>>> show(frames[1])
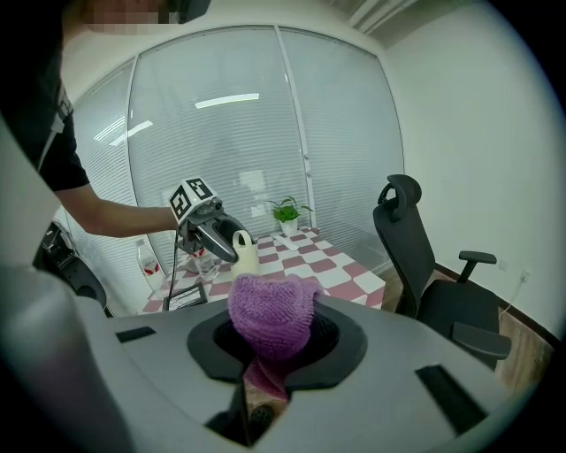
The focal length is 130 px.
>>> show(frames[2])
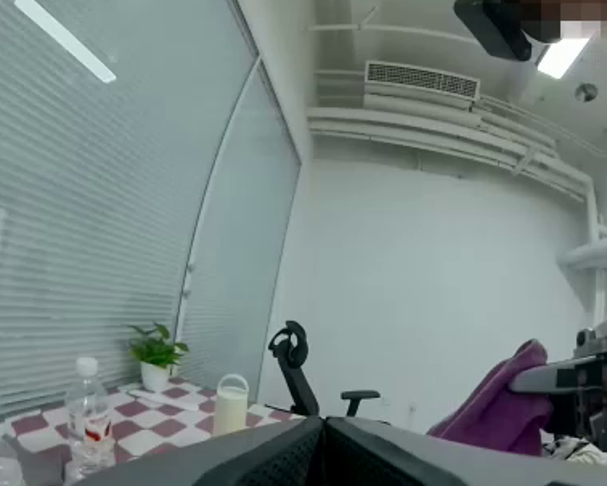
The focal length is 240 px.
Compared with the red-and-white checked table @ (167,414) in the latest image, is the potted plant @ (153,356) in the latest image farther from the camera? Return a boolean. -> True
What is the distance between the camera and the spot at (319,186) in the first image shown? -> 33.4 inches.
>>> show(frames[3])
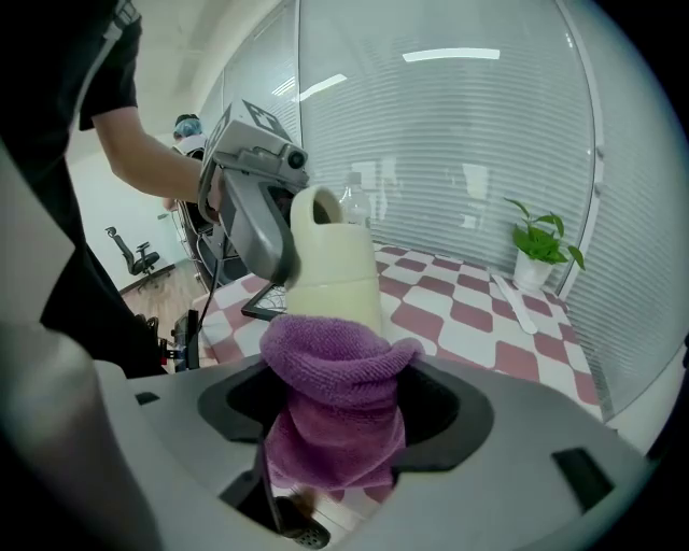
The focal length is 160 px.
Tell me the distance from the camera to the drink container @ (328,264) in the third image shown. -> 3.0 inches.
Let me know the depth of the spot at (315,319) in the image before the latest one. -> 77.6 inches.
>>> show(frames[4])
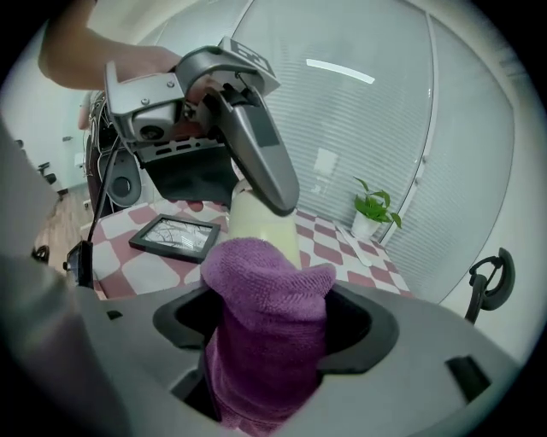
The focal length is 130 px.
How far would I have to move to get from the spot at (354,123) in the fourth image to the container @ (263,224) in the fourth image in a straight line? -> 24.6 inches.
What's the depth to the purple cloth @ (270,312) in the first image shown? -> 2.5 inches.
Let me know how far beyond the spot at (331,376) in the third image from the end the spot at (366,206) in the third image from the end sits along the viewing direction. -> 18.0 inches.
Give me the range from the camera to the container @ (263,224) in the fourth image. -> 3.4 inches.
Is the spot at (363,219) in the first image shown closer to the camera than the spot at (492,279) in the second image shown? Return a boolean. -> True
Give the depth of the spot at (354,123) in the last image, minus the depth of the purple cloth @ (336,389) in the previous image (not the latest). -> 14.2 inches.
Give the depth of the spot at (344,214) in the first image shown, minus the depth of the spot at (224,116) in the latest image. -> 34.7 inches.
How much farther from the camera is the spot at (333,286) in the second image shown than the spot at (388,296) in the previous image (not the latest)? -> 67.7 inches.
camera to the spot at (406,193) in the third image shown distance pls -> 20.2 inches.
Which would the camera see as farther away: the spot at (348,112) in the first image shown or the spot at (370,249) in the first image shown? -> The spot at (370,249) in the first image shown.
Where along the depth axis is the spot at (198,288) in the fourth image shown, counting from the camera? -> 2.9 inches.
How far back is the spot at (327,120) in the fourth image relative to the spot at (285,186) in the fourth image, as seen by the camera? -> 14.2 inches.
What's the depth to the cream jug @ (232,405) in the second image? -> 14.3 inches.
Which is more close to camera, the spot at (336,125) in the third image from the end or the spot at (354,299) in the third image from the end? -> The spot at (354,299) in the third image from the end.
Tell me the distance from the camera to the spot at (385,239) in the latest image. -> 20.1 inches.
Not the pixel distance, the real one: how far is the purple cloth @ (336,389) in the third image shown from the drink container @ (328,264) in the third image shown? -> 2.1 inches.
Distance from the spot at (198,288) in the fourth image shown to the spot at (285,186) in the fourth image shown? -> 3.6 inches.
